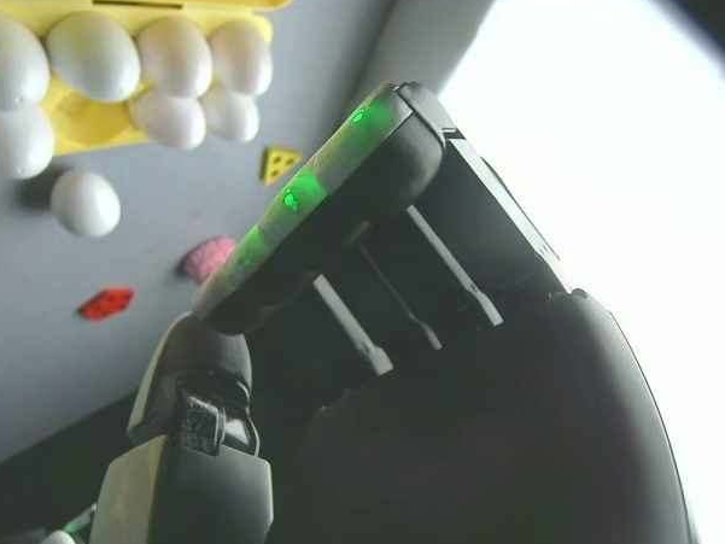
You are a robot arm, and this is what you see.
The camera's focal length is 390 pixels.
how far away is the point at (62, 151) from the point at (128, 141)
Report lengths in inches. 1.5 in.
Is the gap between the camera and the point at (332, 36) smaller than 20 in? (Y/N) Y.
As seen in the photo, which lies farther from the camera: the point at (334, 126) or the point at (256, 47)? The point at (334, 126).
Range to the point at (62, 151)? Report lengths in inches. 9.4 in.
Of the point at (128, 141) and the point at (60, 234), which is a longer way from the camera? The point at (60, 234).
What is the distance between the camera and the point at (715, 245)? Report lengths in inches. 11.3 in.
